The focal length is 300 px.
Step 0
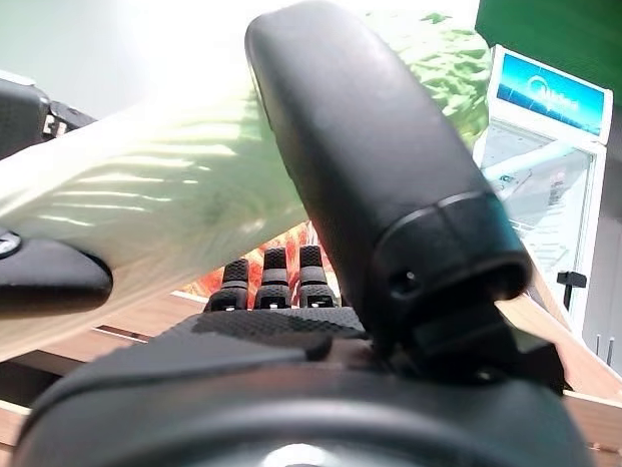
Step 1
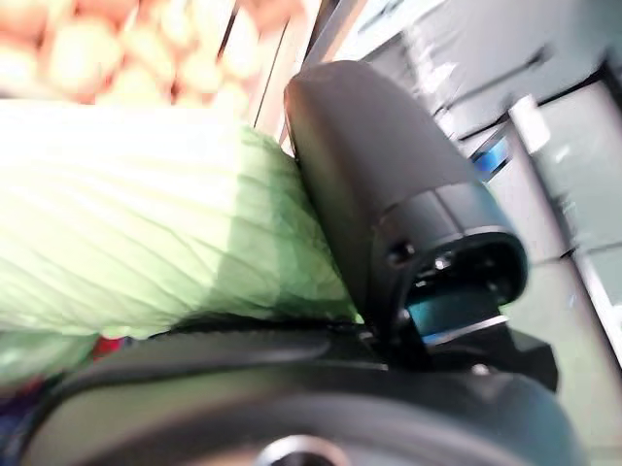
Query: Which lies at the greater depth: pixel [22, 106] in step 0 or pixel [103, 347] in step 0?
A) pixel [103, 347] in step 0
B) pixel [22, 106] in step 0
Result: A
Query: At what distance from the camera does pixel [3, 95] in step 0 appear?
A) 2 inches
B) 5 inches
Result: B
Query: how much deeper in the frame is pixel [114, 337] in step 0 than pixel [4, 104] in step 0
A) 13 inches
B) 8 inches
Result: B
